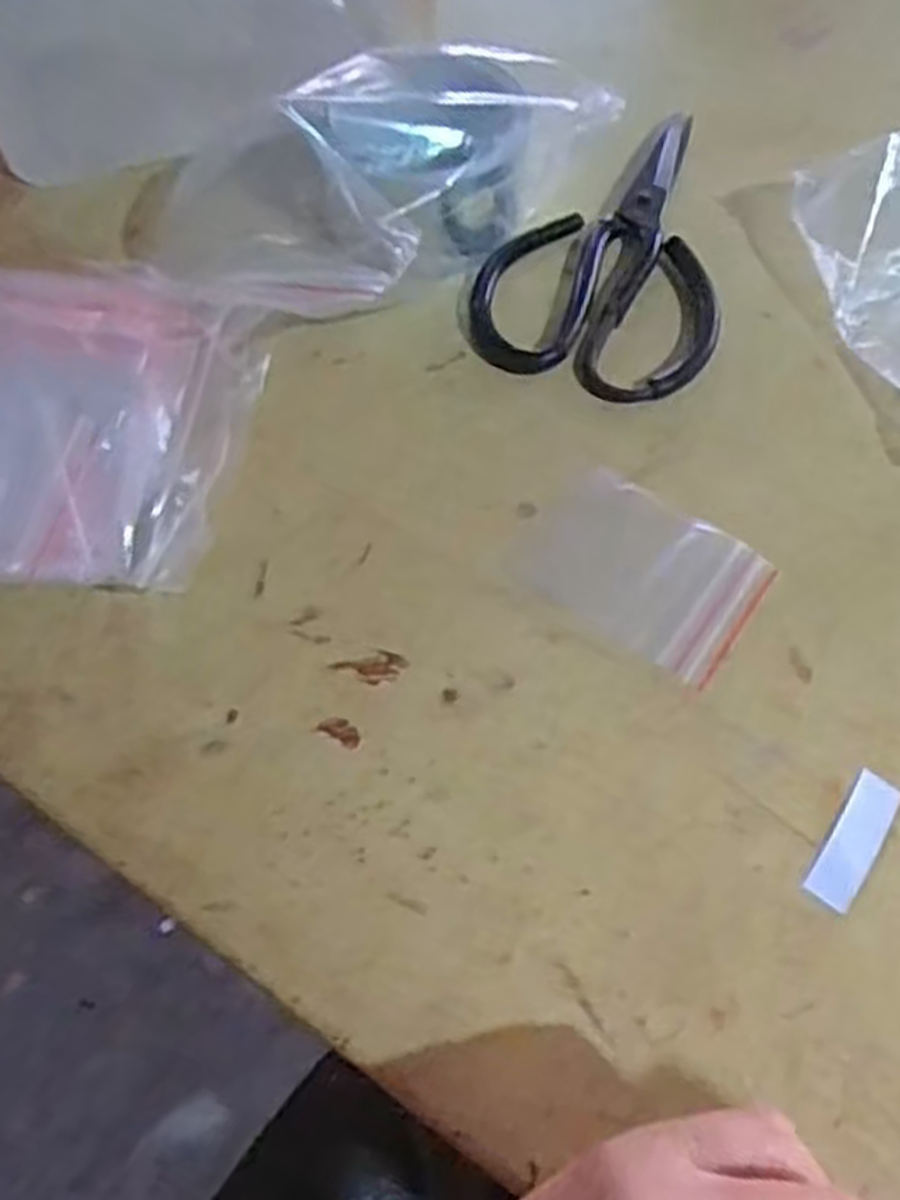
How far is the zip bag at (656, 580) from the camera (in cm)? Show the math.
Edge pixels: (534, 516), (740, 631)
Physical span: about 8.8 cm
Span in pixels = sqrt((740 - 534)^2 + (631 - 516)^2) = 236 px
Focal length: about 1060 px
Depth = focal length * physical span / span in pixels = 1060 * 8.8 / 236 = 39.5 cm
